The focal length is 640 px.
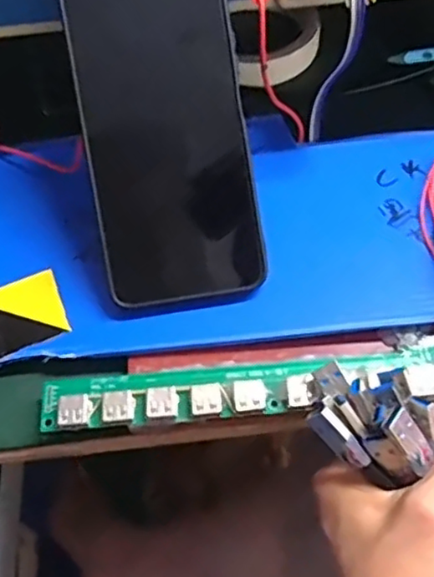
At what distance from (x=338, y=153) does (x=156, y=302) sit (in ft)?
0.45

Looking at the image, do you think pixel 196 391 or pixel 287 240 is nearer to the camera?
pixel 196 391

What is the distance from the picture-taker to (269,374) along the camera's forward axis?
29.8cm

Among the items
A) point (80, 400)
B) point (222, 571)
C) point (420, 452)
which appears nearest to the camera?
point (420, 452)

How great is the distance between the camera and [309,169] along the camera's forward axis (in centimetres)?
35.4

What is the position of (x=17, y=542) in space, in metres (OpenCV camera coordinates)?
(-0.168, 0.214, 0.543)

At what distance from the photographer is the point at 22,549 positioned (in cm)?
55.1

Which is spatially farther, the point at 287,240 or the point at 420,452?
the point at 287,240

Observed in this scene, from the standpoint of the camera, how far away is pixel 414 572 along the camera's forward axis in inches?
9.31

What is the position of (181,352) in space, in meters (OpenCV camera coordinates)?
(-0.017, 0.031, 0.308)

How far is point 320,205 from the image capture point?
0.34m

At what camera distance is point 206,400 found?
0.29 metres

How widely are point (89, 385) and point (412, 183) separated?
0.20 m

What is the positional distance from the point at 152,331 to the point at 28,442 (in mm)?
76

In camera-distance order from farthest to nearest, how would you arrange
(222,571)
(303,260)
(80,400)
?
(222,571) → (303,260) → (80,400)

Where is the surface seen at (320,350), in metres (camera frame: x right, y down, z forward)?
(0.049, 0.029, 0.306)

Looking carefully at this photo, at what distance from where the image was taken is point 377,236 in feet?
1.08

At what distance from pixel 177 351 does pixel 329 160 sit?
13.9cm

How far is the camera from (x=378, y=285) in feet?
1.03

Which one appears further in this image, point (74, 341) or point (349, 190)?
point (349, 190)

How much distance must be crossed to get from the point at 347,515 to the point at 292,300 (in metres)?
0.10

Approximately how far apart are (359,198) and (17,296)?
0.609 ft

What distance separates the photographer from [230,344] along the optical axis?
0.31 meters
